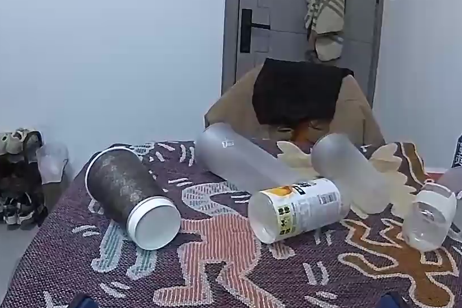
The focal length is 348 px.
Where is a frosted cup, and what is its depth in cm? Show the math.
Pixel: (242, 159)
Edges: (231, 183), (256, 145)
Apparent size = √((256 − 231)² + (183 − 145)²) = 45 px
Physical size ≈ 7.0 cm
Depth = focal length × physical size / apparent size = 348 × 7.0 / 45 = 54.1 cm
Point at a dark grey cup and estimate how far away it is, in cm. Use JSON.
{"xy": [133, 197], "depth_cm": 37.5}
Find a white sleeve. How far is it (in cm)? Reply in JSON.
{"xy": [431, 216], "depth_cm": 38.4}
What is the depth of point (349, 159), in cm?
54.4
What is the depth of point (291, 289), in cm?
34.5
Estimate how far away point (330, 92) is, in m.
1.05
